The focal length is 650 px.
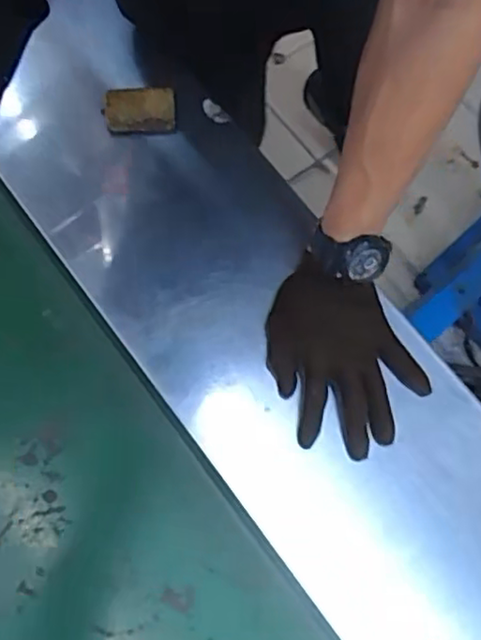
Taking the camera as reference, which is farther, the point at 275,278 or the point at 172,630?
the point at 275,278

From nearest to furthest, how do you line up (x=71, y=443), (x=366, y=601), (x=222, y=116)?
(x=366, y=601)
(x=71, y=443)
(x=222, y=116)

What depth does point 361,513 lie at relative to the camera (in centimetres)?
55.6

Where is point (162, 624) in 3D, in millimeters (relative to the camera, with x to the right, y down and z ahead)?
(-65, 256, 539)

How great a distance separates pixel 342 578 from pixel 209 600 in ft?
0.374

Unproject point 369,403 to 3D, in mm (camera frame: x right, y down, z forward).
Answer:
(113, 73, 566)

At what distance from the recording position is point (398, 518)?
555 millimetres

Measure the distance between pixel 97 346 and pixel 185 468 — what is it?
0.479ft

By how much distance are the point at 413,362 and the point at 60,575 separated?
0.368m

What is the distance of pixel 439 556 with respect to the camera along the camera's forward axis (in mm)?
544

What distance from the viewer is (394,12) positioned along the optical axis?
0.407 m

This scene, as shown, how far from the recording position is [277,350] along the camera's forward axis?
1.917ft

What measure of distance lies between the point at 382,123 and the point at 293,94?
1016 millimetres

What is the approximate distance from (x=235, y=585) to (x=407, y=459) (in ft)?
0.603

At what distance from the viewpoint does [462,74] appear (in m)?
0.408

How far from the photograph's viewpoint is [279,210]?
0.647 meters

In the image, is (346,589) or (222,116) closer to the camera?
(346,589)

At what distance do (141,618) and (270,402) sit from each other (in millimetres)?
213

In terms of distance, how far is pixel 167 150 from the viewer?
667mm

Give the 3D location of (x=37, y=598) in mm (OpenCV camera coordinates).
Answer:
(-173, 238, 547)

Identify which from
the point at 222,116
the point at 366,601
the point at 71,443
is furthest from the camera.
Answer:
the point at 222,116

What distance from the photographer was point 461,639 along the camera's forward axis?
0.522 metres
